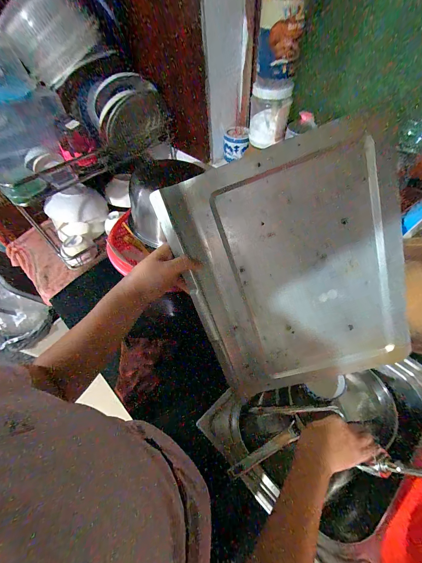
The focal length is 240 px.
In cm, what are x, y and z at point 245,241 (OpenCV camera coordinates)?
(5.5, -6.1, 37.0)

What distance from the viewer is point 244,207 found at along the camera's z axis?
34.9cm

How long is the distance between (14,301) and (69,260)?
17.78 inches

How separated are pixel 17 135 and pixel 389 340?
0.946m

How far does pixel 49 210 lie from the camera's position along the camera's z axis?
842 millimetres

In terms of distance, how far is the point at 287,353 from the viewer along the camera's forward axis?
42.7 cm

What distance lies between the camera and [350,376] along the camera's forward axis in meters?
0.606

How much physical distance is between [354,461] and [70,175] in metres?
0.878

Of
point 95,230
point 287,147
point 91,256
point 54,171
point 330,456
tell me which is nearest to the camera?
point 287,147

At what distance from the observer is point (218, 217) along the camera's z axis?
14.04 inches

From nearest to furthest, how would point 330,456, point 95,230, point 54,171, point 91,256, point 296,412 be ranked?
1. point 330,456
2. point 296,412
3. point 54,171
4. point 91,256
5. point 95,230

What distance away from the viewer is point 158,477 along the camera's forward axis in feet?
1.197

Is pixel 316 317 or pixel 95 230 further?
pixel 95 230

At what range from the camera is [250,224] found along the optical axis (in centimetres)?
36.0

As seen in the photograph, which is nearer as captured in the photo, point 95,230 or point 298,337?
point 298,337

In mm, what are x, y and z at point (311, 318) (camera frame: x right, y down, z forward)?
(175, 64, 400)

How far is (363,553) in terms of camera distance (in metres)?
0.370

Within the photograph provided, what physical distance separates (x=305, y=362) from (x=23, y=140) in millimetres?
851

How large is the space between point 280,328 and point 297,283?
0.086 metres

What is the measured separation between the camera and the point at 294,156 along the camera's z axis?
315 millimetres

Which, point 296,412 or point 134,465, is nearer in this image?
point 134,465

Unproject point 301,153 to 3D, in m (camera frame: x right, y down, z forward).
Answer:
(0.118, -0.165, 0.313)

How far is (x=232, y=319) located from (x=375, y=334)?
0.245 metres
